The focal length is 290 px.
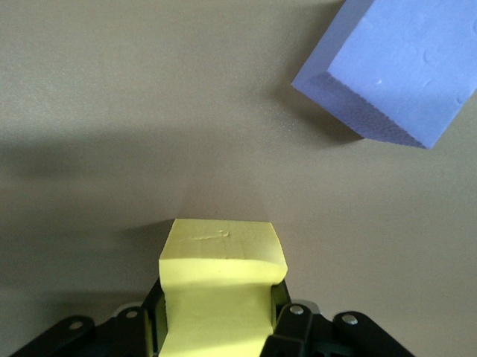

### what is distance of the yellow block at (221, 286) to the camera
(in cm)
13.3

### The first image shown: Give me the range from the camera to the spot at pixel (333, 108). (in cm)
16.3

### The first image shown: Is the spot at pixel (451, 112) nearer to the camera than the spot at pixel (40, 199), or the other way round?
spot at pixel (451, 112)

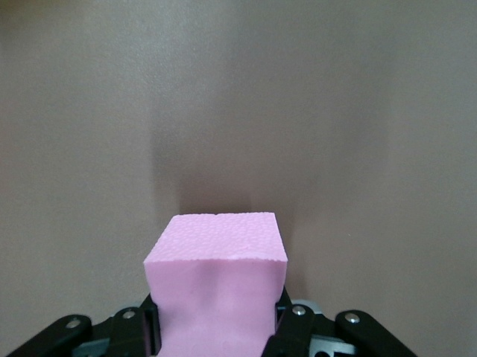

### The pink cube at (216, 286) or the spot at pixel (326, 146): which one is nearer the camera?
pink cube at (216, 286)

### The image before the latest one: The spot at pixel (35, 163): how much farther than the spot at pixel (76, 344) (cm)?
7.4

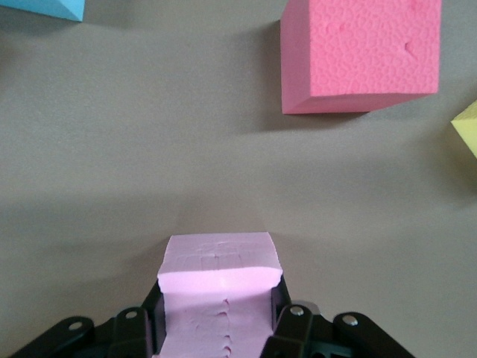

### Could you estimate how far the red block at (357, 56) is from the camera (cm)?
12.5

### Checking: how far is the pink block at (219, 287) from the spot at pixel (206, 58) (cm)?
13.2

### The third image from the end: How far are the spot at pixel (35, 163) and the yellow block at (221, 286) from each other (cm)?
13.5

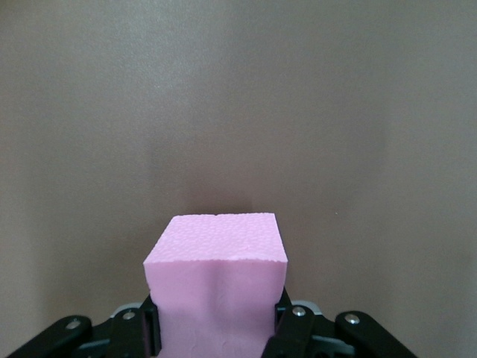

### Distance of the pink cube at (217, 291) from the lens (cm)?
12.2

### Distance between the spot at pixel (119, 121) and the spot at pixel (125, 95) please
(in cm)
1.5

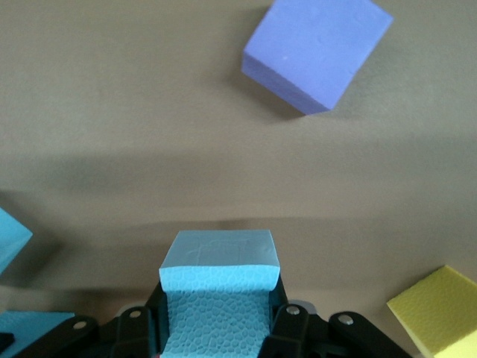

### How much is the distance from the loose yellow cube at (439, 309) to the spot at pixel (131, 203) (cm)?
25.1

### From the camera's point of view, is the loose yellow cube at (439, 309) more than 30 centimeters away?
no

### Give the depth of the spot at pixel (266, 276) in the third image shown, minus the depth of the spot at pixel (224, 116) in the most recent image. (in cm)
-8.5

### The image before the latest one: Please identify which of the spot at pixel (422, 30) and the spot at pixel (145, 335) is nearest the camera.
spot at pixel (145, 335)

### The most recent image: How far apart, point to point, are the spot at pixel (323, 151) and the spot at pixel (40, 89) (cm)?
22.2

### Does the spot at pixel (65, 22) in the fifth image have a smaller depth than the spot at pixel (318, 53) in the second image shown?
no

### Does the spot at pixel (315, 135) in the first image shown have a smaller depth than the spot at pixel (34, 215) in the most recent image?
yes

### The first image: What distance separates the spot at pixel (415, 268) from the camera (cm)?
20.8

